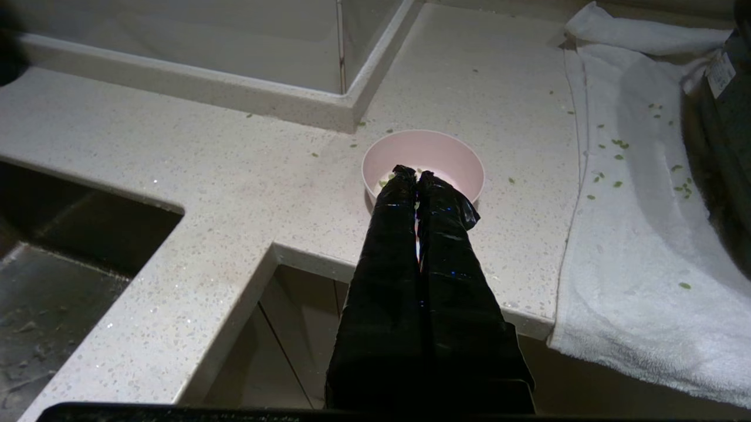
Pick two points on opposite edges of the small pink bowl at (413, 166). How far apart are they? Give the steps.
Actual size ≈ 12.2 cm
Edges: (362, 167), (482, 166)
Size in pixels = √((482 − 362)² + (167 − 166)²) = 120 px
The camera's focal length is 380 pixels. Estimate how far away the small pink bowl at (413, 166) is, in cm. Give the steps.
Depth = focal length × actual size ÷ size in pixels = 380 × 12.2 ÷ 120 = 38.6 cm
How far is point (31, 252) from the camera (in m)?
0.59
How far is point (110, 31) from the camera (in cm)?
46.9
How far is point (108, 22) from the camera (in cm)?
45.9
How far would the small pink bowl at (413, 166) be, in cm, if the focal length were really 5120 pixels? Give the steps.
Depth = focal length × actual size ÷ size in pixels = 5120 × 12.2 ÷ 120 = 520.5 cm
